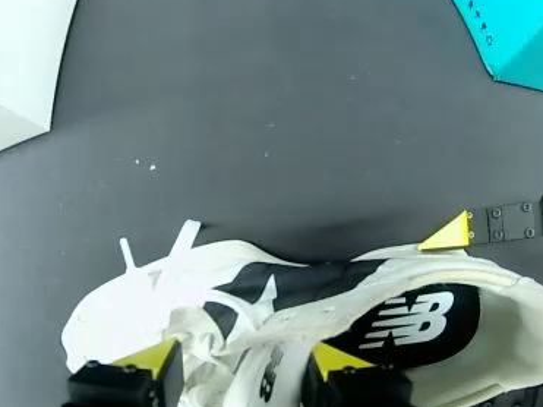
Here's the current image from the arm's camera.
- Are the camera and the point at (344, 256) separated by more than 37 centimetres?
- No
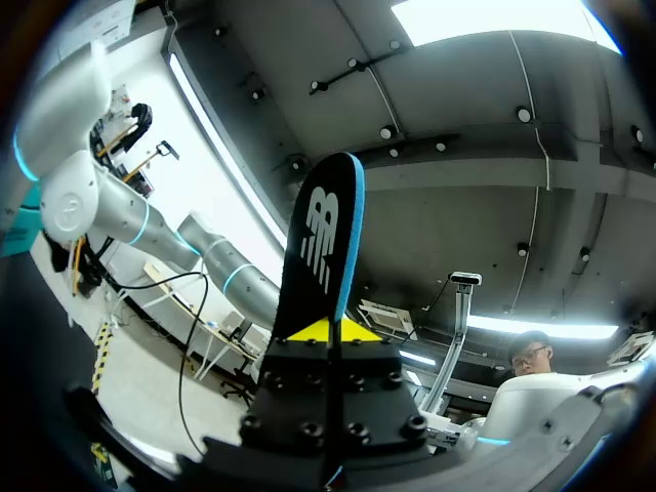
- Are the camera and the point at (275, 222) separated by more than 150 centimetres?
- Yes
